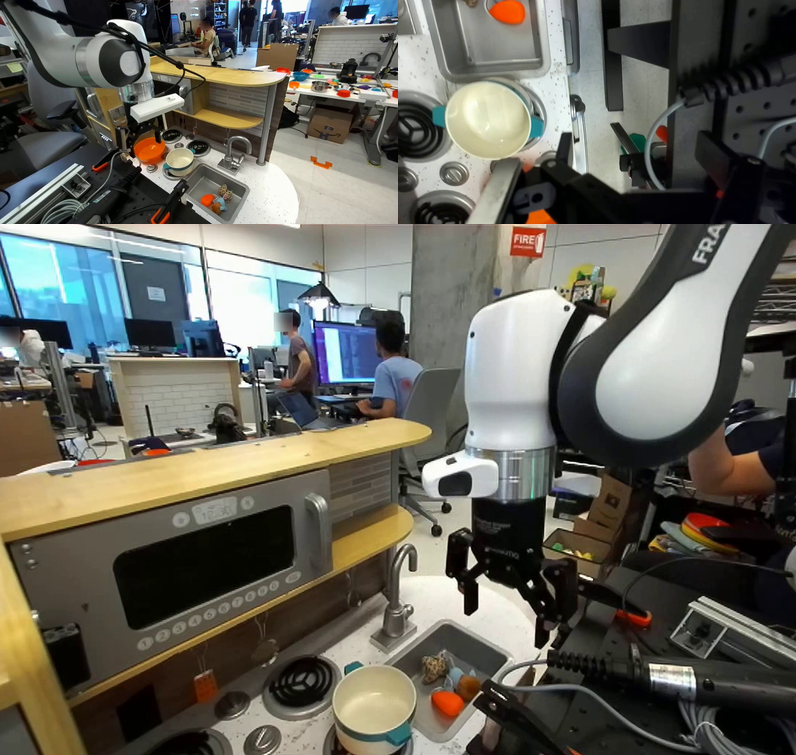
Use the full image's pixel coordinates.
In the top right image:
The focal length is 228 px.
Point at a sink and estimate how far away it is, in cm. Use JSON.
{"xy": [498, 46], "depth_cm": 44.7}
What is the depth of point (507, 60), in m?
0.456
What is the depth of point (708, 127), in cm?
21.0
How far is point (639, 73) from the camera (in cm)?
98.8
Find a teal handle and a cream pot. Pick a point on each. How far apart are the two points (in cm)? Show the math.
Teal handle: pixel (537, 126), depth ≈ 38.2 cm
Cream pot: pixel (486, 121), depth ≈ 37.7 cm
Difference in the image plane ≈ 8.4 cm
Depth difference = 38.2 − 37.7 = 0.5 cm
Distance = √(difference in the image plane² + depth difference²) = √(8.4² + 0.5²) = 8.4 cm
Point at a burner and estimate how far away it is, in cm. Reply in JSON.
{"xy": [539, 103], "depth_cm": 40.8}
